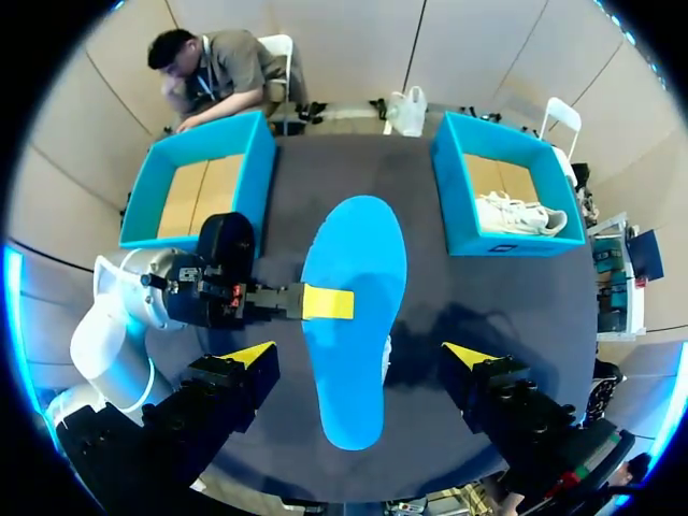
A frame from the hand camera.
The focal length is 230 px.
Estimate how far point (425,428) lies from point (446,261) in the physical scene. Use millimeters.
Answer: about 381 millimeters
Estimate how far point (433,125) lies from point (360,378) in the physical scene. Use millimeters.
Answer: about 1910 millimeters
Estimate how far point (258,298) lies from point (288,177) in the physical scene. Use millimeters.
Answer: about 417 millimeters
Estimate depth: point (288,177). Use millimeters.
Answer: about 497 millimeters
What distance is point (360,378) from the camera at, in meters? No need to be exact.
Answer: about 0.17 meters
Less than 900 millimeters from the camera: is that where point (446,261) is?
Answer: yes
